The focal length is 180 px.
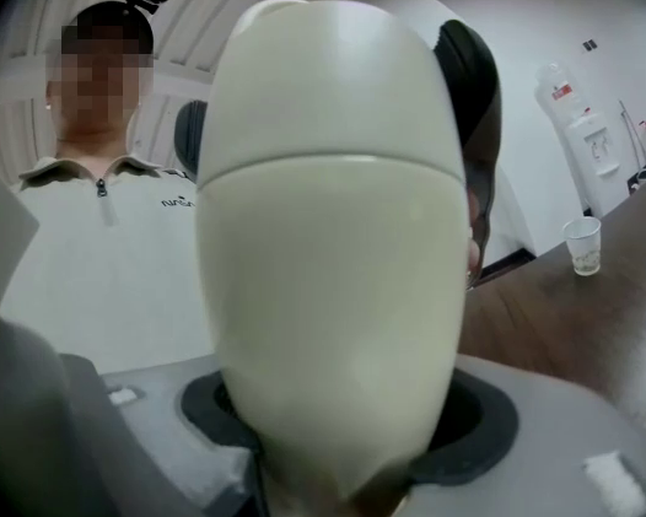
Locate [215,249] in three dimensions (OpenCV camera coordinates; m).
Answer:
(-0.041, -0.003, 0.066)

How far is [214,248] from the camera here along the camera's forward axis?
66mm

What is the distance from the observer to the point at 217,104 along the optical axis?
0.064m

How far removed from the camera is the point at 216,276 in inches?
2.64

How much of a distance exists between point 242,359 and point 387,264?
65 mm

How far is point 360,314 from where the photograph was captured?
0.181 feet

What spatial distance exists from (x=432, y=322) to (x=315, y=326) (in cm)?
4.1

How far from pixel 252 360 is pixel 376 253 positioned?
2.37 inches

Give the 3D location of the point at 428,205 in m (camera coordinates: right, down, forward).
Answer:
(0.034, -0.017, 0.053)

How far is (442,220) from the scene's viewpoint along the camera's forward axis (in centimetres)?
5.5

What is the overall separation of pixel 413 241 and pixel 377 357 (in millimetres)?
40

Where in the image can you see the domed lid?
(326, 82)

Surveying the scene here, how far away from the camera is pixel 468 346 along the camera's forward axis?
25.5 cm

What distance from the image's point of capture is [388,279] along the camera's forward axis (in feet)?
0.176

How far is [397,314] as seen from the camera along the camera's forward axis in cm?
5.5
